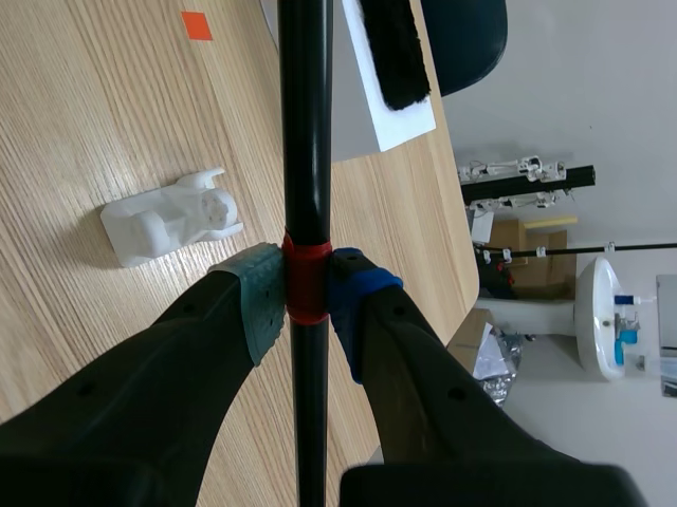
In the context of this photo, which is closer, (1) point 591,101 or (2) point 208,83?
(2) point 208,83

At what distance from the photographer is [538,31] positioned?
1.35 meters

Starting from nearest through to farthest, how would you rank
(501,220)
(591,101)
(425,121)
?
(425,121), (591,101), (501,220)

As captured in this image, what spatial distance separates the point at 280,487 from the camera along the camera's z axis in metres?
0.34

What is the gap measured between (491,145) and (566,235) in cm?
90.4

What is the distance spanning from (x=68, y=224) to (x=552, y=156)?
2.04 meters

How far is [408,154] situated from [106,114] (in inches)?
14.45

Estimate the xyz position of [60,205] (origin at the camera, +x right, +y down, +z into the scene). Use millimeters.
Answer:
(-157, -25, 225)

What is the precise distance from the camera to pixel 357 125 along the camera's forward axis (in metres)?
0.34

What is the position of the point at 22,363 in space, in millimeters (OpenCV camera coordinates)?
(-165, 58, 209)

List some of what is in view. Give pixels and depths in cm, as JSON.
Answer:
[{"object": "rod", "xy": [307, 158], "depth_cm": 10.5}]

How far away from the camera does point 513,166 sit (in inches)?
72.32

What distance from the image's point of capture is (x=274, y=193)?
13.73 inches

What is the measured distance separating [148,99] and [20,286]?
0.444 ft

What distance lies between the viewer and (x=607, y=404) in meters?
2.12

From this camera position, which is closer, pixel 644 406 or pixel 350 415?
pixel 350 415

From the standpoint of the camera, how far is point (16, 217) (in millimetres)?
209

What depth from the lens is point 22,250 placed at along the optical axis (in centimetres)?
21.1
